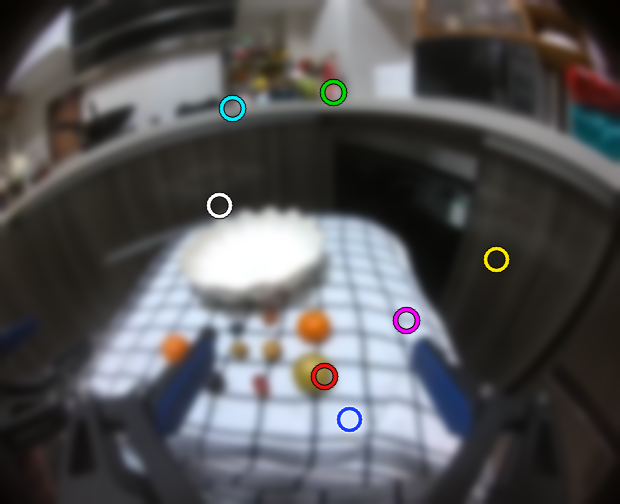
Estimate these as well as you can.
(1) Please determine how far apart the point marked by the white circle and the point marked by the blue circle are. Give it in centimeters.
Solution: approximately 79.7 cm
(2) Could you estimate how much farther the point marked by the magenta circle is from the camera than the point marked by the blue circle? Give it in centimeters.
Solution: approximately 11.0 cm
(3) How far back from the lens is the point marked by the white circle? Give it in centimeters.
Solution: approximately 80.4 cm
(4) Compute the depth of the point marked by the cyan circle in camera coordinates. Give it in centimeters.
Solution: approximately 61.5 cm
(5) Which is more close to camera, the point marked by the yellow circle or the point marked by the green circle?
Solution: the point marked by the yellow circle
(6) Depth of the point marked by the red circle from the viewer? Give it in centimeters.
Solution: approximately 24.5 cm
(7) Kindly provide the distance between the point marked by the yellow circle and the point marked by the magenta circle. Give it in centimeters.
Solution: approximately 29.5 cm
